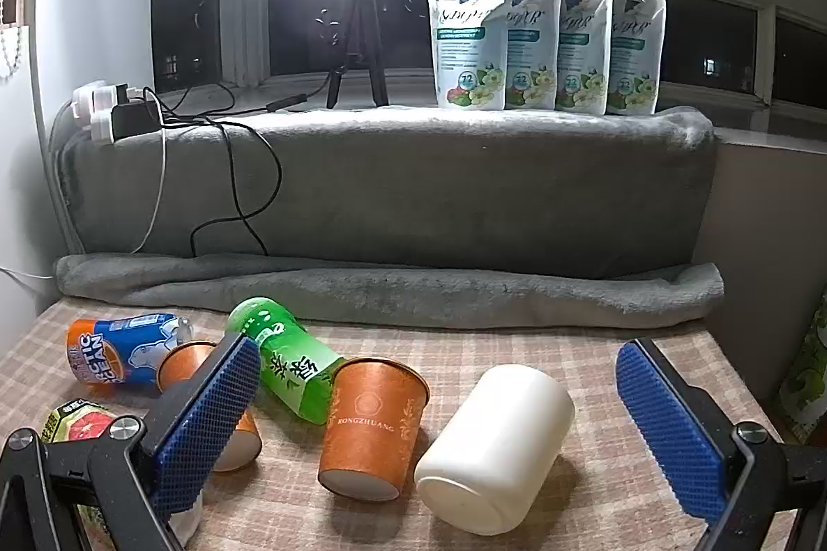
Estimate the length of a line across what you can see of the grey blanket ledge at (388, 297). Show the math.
Real span: about 5.9 cm
Edge pixels: (388, 324), (390, 266)
Span in pixels = sqrt((390 - 388)^2 + (324 - 266)^2) = 58 px
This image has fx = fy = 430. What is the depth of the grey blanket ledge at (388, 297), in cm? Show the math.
Depth = focal length * real span / span in pixels = 430 * 5.9 / 58 = 43.7 cm
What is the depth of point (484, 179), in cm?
41.4
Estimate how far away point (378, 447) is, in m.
0.23
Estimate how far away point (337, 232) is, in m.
0.44
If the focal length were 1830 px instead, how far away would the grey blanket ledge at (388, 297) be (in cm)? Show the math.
Depth = focal length * real span / span in pixels = 1830 * 5.9 / 58 = 186.2 cm
